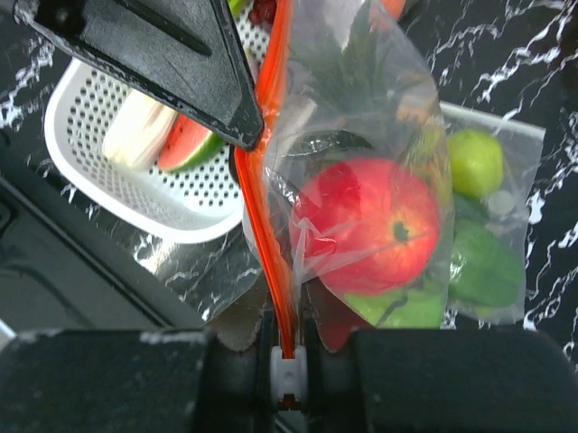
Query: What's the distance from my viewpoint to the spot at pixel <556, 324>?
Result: Measured from the camera, the spot at pixel <556, 324> is 15.9 inches away.
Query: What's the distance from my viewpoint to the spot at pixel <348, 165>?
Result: Measured from the camera, the spot at pixel <348, 165> is 6.7 inches away.
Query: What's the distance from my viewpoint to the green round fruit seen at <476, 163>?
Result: Measured from the camera, the green round fruit seen at <476, 163> is 14.0 inches away.
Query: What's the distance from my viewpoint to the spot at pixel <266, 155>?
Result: Measured from the camera, the spot at pixel <266, 155> is 5.6 inches away.
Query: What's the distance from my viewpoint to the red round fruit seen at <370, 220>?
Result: Measured from the camera, the red round fruit seen at <370, 220> is 6.4 inches away.
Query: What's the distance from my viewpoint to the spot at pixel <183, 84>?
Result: Measured from the camera, the spot at pixel <183, 84> is 5.0 inches away.
